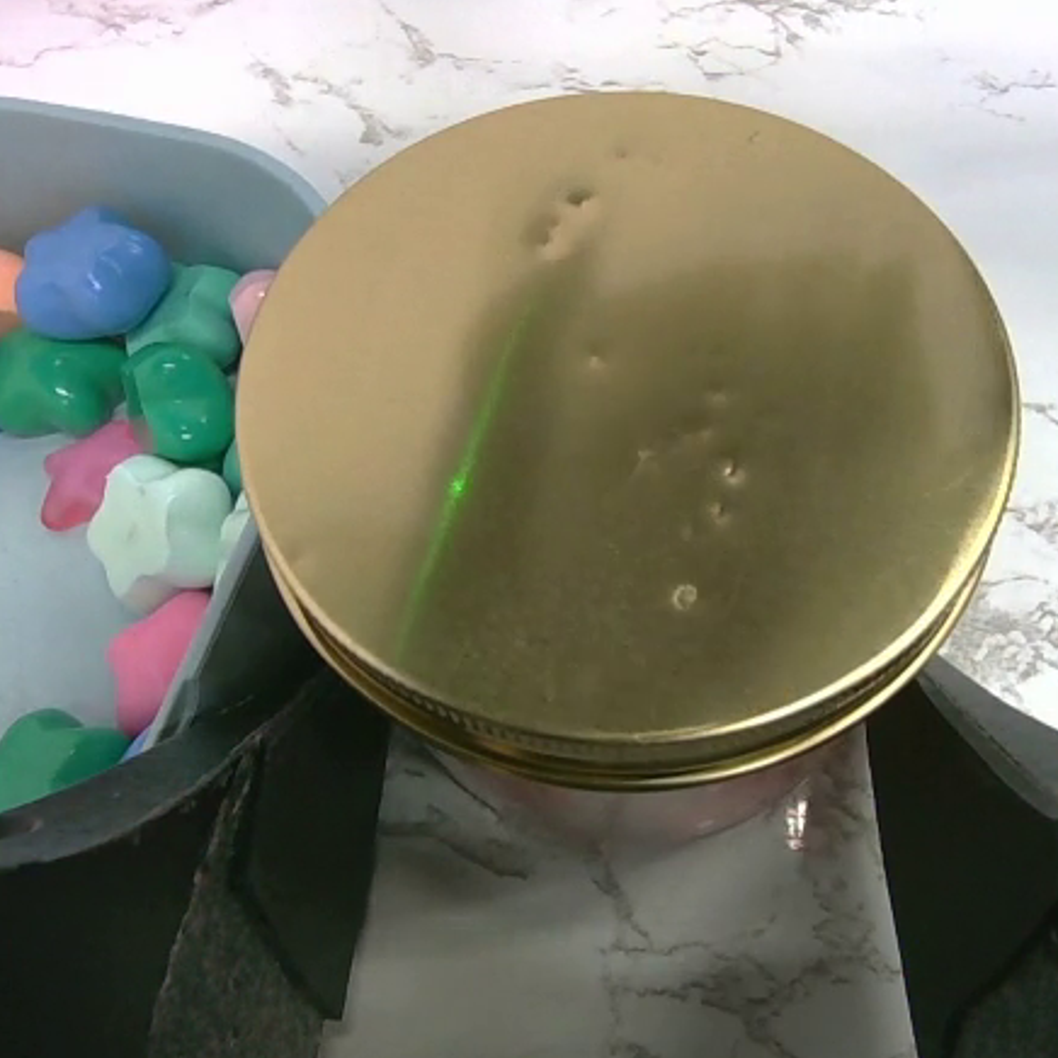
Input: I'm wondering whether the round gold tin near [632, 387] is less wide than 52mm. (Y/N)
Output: N
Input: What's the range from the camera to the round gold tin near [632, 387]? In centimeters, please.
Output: Approx. 9.9cm
